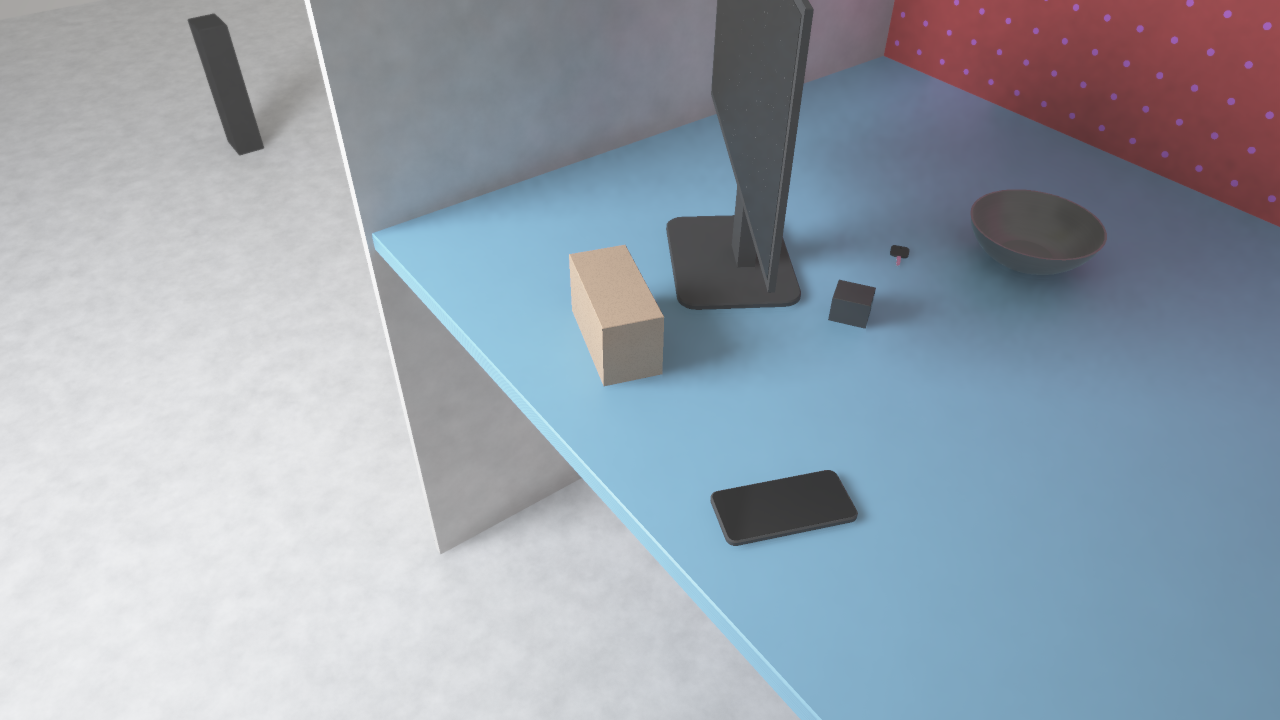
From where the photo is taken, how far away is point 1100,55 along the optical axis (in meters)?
1.47

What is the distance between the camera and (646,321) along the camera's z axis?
40.21 inches

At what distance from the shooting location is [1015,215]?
132.0 centimetres

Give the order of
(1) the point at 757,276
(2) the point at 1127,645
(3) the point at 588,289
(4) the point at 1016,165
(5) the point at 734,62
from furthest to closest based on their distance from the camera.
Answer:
(4) the point at 1016,165
(1) the point at 757,276
(5) the point at 734,62
(3) the point at 588,289
(2) the point at 1127,645

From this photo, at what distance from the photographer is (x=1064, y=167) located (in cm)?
148.0

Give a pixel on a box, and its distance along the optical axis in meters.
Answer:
[616,315], 1.026 meters

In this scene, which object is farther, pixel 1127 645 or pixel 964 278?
pixel 964 278

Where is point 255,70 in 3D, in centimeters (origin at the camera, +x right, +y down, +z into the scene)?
(-158.3, -119.2, 362.1)

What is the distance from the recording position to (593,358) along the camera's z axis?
1.10 meters

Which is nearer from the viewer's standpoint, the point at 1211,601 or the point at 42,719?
the point at 1211,601

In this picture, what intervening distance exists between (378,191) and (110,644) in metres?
1.08

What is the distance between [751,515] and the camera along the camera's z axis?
913 mm

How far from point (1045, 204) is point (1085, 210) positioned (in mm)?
57

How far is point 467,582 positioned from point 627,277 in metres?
0.95

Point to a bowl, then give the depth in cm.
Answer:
[1036,231], 131.2 cm

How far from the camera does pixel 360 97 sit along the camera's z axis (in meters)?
1.19

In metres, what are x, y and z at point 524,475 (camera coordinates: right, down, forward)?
(-0.244, 0.244, 1.860)

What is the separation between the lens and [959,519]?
92.2 centimetres

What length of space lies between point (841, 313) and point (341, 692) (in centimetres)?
114.2
